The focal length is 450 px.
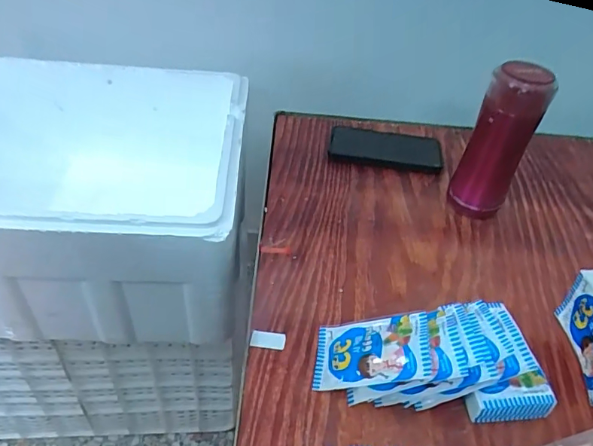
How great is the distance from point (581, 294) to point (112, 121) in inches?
32.89

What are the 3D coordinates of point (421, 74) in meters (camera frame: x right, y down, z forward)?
(0.271, -0.324, 0.990)

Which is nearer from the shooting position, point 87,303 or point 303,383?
point 303,383

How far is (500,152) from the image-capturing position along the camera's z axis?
536 millimetres

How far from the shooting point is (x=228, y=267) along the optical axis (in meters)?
0.543

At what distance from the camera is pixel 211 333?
63.7 centimetres

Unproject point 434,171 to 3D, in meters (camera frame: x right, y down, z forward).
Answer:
(0.203, -0.076, 0.668)

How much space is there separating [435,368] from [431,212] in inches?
10.51

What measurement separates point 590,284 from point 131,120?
31.77 inches

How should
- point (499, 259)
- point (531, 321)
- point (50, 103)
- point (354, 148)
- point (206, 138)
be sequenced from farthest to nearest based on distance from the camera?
point (206, 138) > point (50, 103) > point (354, 148) > point (499, 259) > point (531, 321)

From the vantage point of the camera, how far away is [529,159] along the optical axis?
2.287 ft

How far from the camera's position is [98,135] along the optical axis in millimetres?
926

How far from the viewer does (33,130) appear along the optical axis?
865 millimetres

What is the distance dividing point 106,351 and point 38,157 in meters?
0.420

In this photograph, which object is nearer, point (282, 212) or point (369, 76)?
point (282, 212)

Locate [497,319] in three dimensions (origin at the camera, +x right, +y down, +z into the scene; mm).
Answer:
(183, 87, 413)

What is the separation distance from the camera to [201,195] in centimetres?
108.4

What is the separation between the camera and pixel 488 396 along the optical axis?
381 mm

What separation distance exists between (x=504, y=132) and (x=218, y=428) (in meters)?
0.824

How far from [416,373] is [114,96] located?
0.740 metres

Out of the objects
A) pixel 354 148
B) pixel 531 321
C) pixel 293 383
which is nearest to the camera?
pixel 293 383

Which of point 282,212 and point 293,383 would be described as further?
point 282,212

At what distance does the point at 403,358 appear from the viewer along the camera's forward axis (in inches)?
15.19
